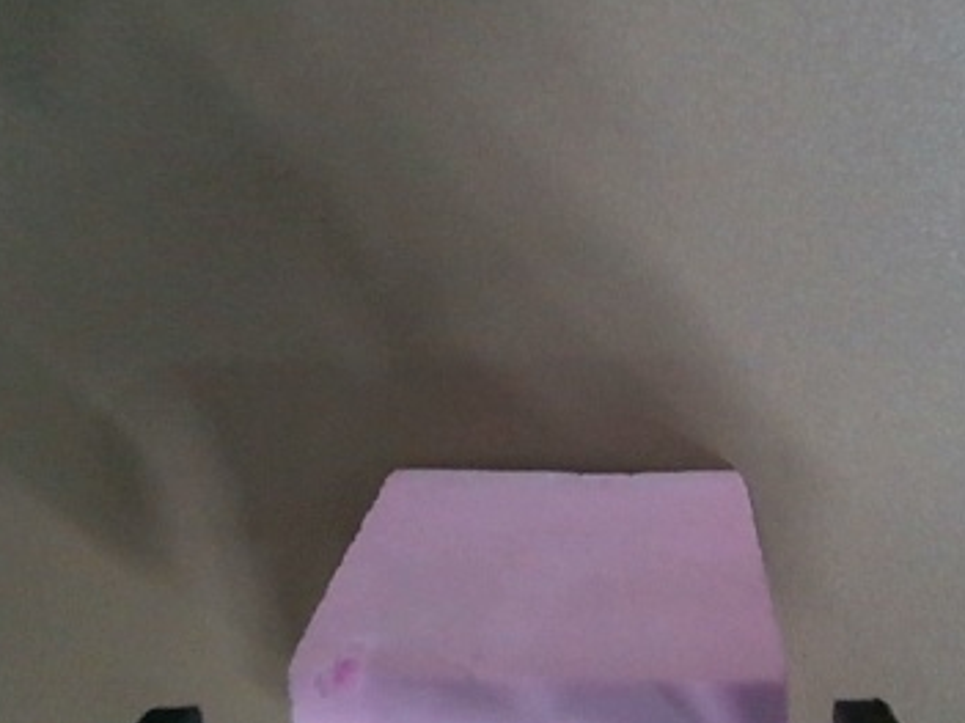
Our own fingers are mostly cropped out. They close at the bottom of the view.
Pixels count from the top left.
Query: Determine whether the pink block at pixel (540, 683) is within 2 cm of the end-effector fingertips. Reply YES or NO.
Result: NO
